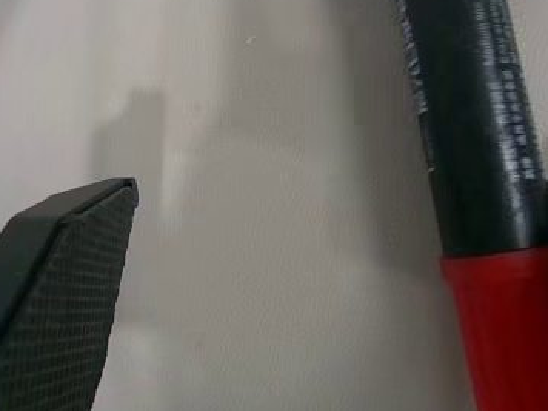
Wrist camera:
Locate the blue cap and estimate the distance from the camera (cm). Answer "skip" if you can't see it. skip
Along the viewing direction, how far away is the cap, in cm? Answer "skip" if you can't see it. 9.1 centimeters
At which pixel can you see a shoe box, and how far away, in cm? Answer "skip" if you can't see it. skip
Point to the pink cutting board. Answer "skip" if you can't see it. skip
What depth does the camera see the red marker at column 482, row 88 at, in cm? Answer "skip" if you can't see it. 9.2 centimeters
